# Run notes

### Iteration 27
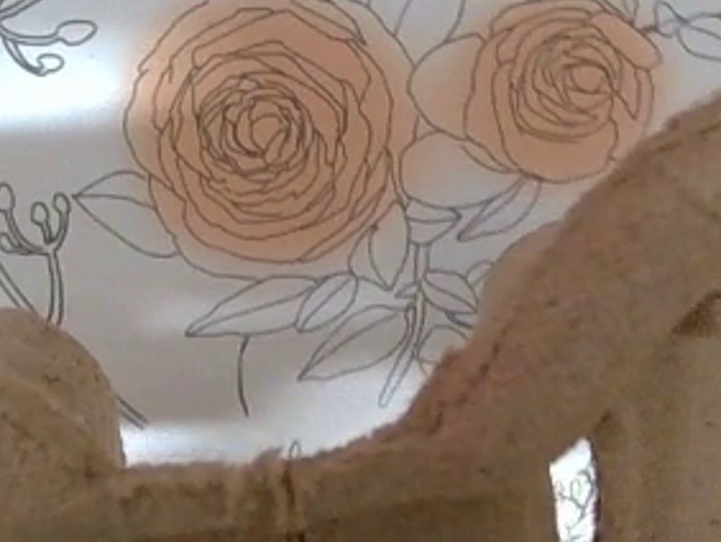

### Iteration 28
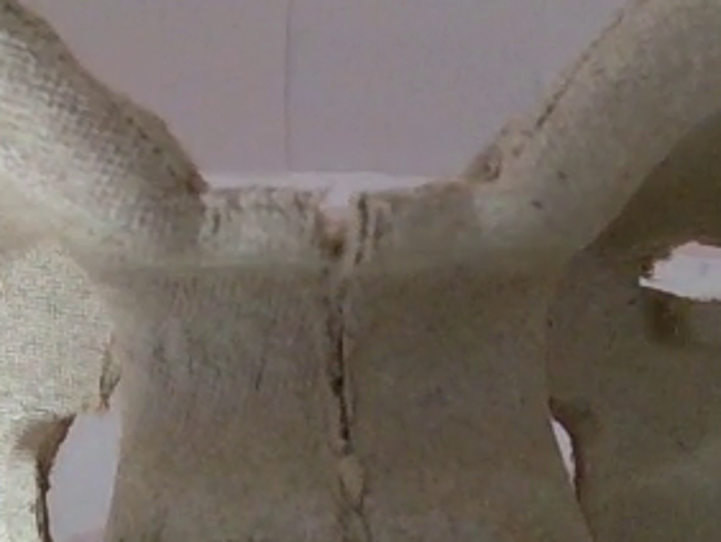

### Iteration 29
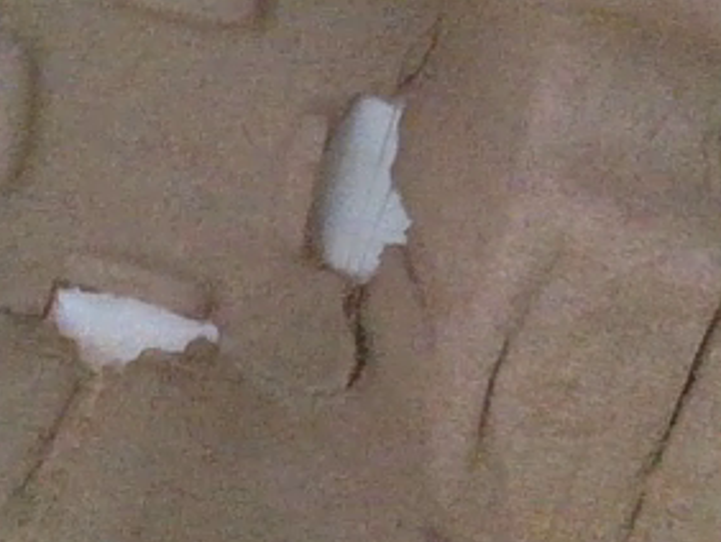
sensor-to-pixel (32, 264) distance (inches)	4.8
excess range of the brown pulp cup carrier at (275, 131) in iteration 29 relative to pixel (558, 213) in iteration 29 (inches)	1.6
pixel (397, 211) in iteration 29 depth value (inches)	4.6
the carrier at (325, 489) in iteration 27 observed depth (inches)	2.6
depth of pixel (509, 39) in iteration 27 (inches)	5.4
